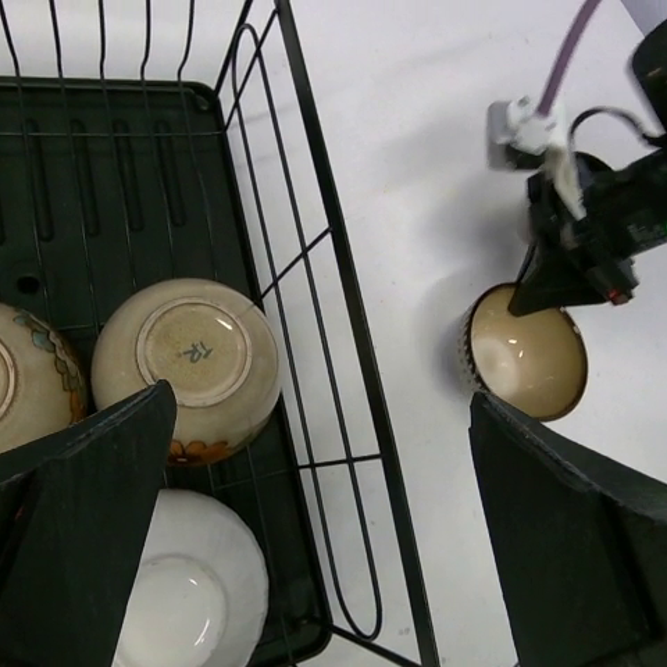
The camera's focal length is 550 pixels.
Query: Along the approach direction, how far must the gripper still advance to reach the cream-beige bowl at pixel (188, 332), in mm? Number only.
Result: 105
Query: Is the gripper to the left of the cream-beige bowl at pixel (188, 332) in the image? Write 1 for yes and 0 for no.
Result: 0
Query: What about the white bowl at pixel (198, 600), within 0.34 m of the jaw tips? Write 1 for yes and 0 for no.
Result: 1
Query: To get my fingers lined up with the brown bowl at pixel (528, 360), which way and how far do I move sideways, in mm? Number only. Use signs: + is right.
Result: 160
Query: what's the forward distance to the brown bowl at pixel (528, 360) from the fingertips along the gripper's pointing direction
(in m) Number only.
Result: 0.198
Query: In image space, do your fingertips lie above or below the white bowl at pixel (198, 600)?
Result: above
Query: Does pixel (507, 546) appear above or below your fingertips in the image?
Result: below
